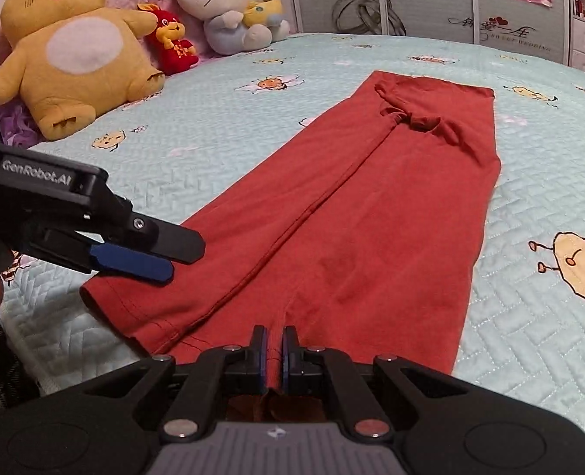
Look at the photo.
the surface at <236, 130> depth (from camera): 455 millimeters
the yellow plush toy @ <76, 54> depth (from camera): 629 millimeters
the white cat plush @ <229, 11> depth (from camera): 1139 millimeters
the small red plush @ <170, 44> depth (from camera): 1008 millimeters
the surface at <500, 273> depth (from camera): 191 millimeters
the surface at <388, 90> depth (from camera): 503 millimeters
